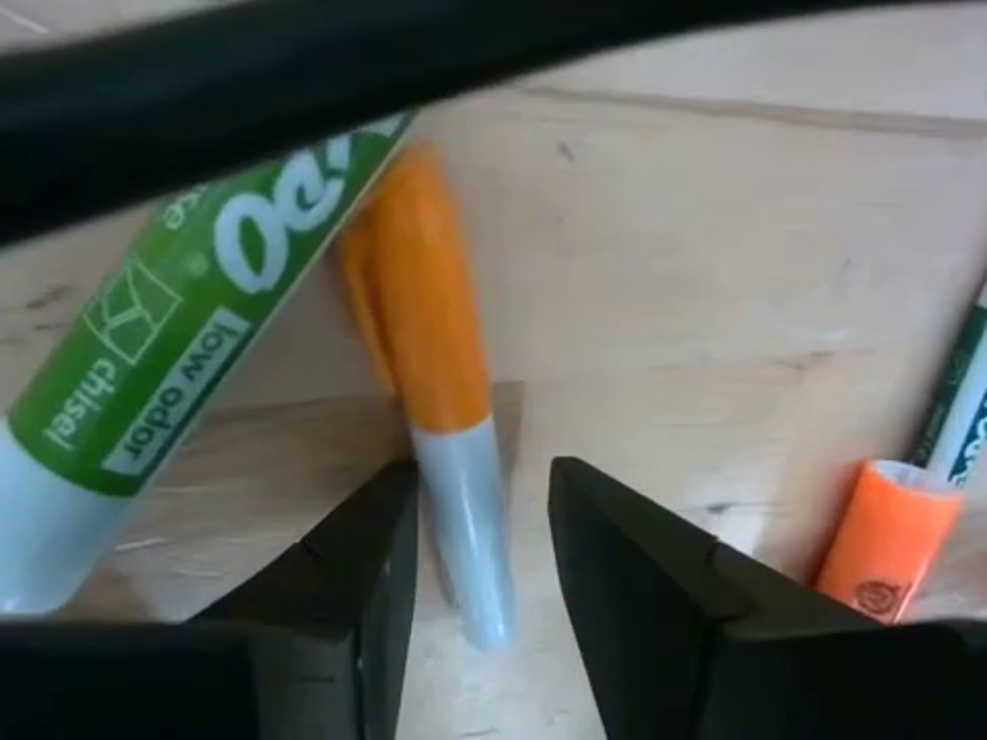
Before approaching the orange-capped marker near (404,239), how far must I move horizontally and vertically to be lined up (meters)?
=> Left 0.013 m and up 0.042 m.
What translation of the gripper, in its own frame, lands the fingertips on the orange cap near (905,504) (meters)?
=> Right 0.091 m, down 0.018 m and forward 0.026 m.
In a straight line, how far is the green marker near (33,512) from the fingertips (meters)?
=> 0.065 m.
